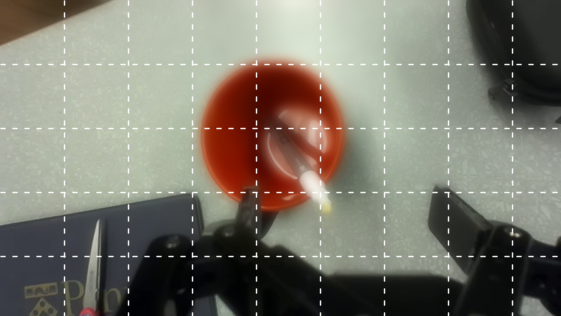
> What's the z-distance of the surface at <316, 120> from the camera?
Roughly 25.1 cm from the viewpoint.
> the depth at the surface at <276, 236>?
I'd estimate 27.2 cm.
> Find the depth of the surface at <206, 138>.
It's 19.6 cm away.
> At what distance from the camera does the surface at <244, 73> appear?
Somewhere near 19.3 cm.
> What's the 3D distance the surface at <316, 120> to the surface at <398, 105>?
Just about 6.3 cm.
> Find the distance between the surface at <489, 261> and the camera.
I'd say 9.2 cm.
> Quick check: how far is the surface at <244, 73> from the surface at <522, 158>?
About 19.7 cm, straight-line.
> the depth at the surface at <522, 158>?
That's 22.2 cm.
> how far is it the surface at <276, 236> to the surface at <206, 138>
approx 11.7 cm
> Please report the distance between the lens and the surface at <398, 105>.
It's roughly 24.6 cm from the lens.
